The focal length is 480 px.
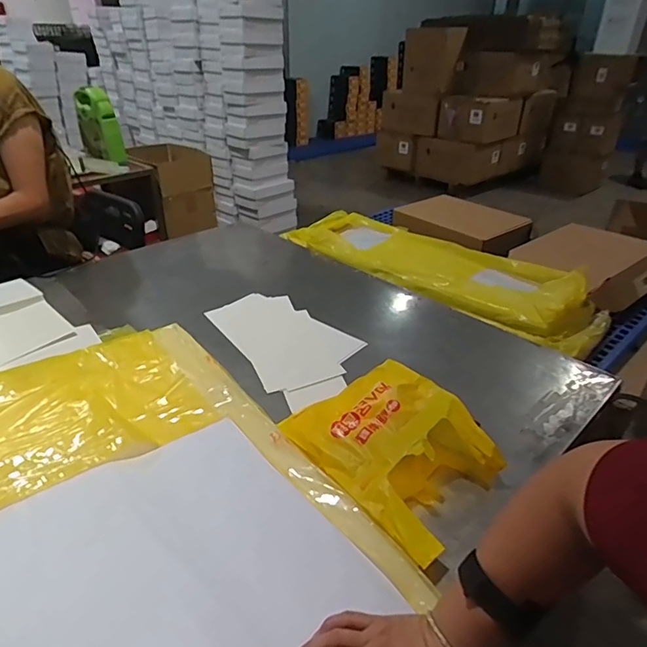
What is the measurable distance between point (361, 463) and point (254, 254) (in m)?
0.819

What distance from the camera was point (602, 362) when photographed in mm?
1051

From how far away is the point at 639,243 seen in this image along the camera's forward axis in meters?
1.359

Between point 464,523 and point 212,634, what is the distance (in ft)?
1.070

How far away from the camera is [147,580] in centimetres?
48.8

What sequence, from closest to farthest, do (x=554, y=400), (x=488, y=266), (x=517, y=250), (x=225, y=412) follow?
(x=225, y=412)
(x=554, y=400)
(x=488, y=266)
(x=517, y=250)

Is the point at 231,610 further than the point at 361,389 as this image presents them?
No

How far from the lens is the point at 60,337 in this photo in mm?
945

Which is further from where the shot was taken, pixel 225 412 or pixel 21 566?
pixel 225 412

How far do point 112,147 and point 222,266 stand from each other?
1207mm

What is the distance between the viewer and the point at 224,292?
1201 millimetres

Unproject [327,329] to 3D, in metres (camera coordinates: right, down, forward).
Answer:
(0.009, 0.012, 1.033)

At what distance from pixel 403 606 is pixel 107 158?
7.313 ft

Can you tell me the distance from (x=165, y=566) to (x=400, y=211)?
4.584ft

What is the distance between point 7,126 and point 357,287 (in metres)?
0.974

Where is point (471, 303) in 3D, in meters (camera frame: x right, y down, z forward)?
(0.353, -0.047, 1.135)

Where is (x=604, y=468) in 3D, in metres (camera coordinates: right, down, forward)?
(0.205, 0.106, 0.348)

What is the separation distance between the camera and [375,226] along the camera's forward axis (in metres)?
1.542

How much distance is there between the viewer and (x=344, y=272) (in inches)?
51.14

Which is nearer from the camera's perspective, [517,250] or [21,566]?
[21,566]

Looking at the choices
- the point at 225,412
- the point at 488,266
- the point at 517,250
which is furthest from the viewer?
the point at 517,250

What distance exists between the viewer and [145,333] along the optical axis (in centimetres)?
90.1

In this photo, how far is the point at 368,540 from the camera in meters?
0.525
